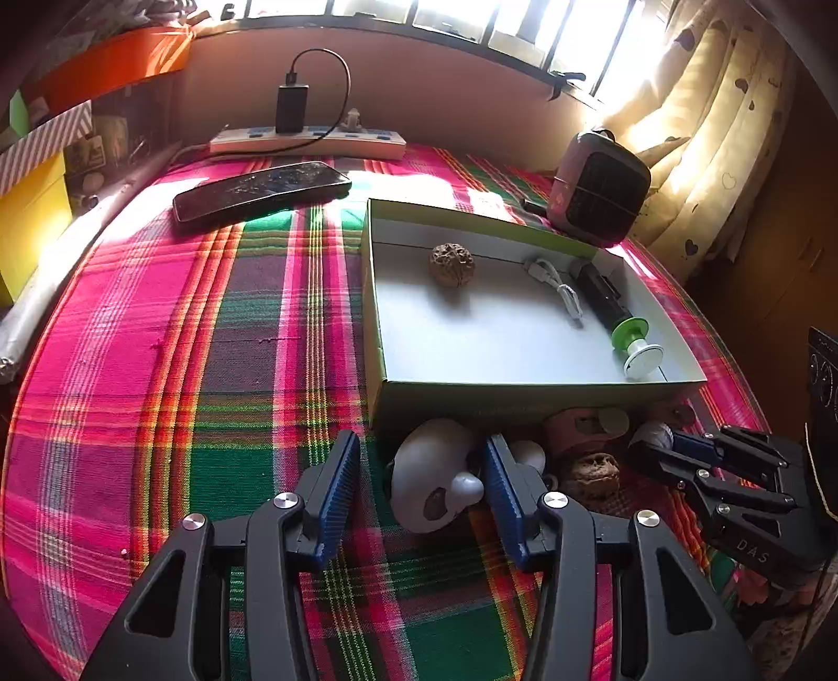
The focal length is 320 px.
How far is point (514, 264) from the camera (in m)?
0.246
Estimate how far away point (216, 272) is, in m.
0.170
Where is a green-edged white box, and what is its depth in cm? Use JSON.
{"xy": [529, 391], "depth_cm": 11.9}
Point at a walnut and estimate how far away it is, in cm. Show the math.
Location: (452, 263)
Edge pixels: (429, 266), (474, 266)
Apparent size = 474 - 429 = 45 px
Physical size ~ 2.8 cm
Distance from the camera = focal length * physical size / apparent size = 320 * 2.8 / 45 = 19.9 cm
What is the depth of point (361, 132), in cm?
35.4
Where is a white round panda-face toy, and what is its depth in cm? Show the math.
Location: (435, 481)
Edge pixels: (390, 482), (468, 470)
Apparent size = sqrt((468 - 390)**2 + (482 - 470)**2) = 79 px
Physical size ~ 2.7 cm
Distance from the camera = focal length * physical size / apparent size = 320 * 2.7 / 79 = 10.9 cm
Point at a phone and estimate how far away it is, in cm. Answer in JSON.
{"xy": [261, 189], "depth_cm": 22.5}
